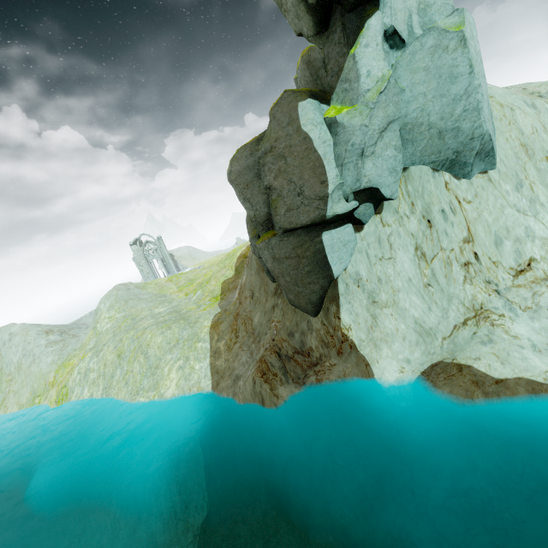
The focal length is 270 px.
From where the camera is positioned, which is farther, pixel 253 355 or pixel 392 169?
pixel 253 355

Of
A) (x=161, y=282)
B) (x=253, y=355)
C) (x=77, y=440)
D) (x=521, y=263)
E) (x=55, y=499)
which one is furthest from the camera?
(x=161, y=282)

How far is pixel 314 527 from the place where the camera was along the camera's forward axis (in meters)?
12.2

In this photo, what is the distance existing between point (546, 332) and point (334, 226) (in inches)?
384

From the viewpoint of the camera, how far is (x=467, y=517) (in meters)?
9.38

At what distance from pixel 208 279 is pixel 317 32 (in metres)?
25.6

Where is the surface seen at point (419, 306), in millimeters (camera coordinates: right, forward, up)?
(7180, 13477, -1621)

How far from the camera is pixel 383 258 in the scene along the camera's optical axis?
14.3m

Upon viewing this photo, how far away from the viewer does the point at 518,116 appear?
12.4 metres

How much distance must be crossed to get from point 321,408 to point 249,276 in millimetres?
10205

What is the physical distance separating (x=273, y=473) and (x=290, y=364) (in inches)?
217

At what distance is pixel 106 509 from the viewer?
1811cm

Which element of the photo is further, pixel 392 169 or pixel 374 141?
pixel 392 169

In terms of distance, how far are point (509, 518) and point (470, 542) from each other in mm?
1499

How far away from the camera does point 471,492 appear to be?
9.66 m

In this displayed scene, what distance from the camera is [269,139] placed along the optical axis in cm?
1392

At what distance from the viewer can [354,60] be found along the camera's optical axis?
11.4m

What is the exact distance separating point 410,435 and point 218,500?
11.0 m

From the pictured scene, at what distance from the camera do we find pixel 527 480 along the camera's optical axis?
30.5 ft

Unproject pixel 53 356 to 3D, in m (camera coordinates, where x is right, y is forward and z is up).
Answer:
(-25.59, 31.80, -9.59)

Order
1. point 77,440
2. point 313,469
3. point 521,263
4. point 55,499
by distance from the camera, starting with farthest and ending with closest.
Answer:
point 77,440 > point 55,499 > point 313,469 > point 521,263

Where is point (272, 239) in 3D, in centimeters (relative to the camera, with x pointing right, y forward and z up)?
(-7, 1438, 182)

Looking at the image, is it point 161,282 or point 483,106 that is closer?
point 483,106
